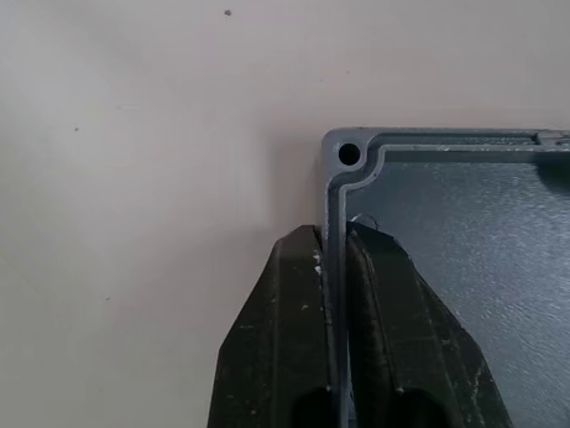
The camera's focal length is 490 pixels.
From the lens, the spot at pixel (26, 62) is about 0.099 meters away.
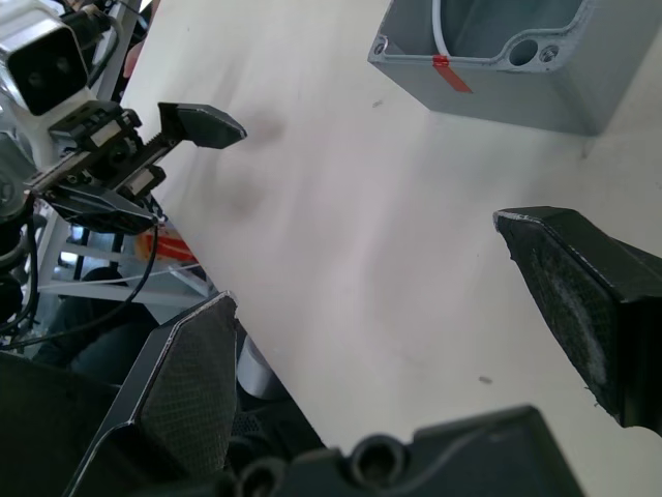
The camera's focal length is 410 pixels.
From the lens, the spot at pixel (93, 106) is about 0.233 meters away.
